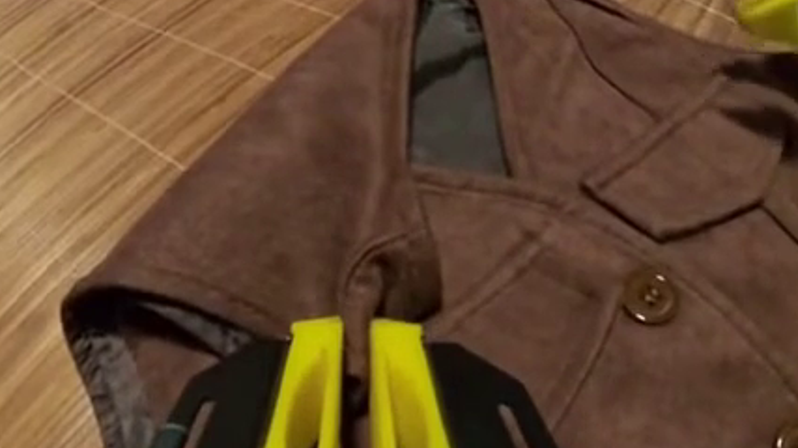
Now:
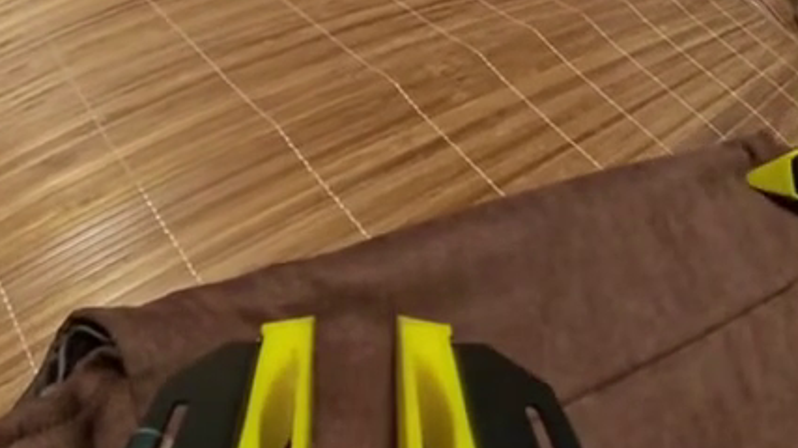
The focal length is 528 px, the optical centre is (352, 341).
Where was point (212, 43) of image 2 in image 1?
[154, 130]
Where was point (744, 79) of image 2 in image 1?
out of view
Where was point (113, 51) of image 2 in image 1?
[52, 170]
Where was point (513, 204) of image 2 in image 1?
moved
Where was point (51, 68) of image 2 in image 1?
out of view
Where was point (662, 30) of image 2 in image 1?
out of view
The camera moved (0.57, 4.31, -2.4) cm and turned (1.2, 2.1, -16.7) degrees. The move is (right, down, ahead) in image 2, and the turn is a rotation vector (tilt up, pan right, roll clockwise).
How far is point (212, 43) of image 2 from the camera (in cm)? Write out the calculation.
Same point in image 1: (154, 130)
Lens distortion: too large to triangulate
Depth ≈ 27.8 cm
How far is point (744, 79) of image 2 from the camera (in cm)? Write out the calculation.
Same point in image 1: out of view, so can't triangulate
Depth ≈ 33.0 cm
